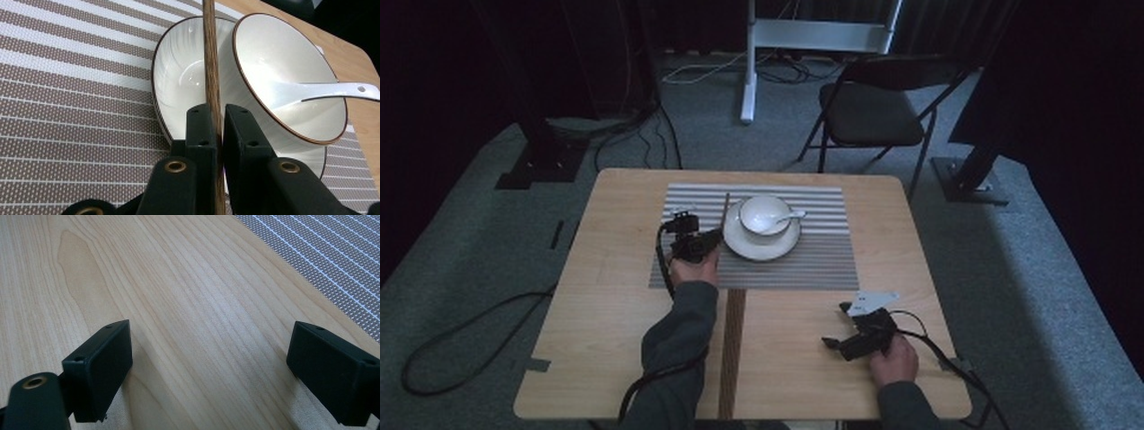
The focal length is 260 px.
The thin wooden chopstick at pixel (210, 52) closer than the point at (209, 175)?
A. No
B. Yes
A
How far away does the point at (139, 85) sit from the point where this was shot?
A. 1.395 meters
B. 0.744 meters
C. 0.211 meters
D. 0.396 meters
C
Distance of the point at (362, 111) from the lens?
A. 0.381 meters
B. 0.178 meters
A
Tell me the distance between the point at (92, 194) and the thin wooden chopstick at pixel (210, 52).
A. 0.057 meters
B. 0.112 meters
B
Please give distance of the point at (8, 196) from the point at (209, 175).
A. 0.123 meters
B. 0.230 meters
A
